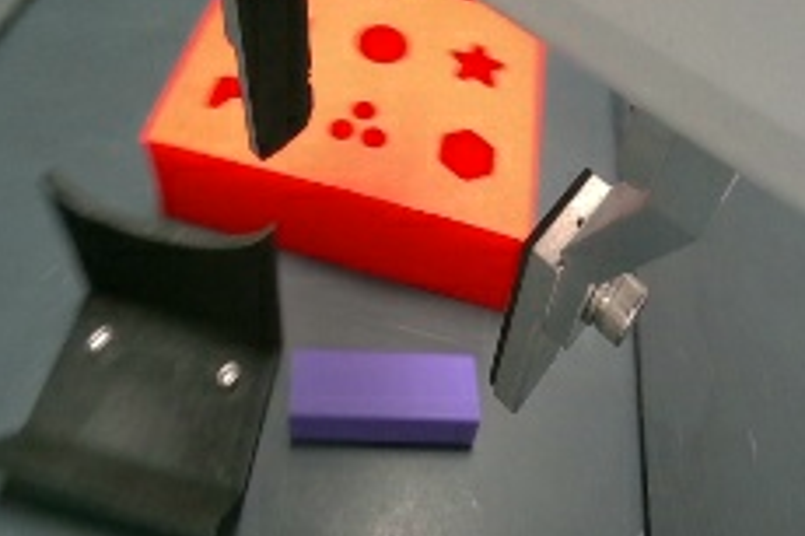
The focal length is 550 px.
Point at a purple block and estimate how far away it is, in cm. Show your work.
Location: (334, 394)
Edge pixels: (291, 394), (476, 401)
Span in pixels = √((476 − 291)² + (401 − 394)²) = 185 px
True span ≈ 9.7 cm
Distance = focal length × true span ÷ span in pixels = 550 × 9.7 ÷ 185 = 28.8 cm
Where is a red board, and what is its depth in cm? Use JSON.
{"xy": [414, 162], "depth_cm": 32.2}
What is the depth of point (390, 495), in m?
0.28
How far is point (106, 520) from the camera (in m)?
0.27
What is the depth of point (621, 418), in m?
0.31
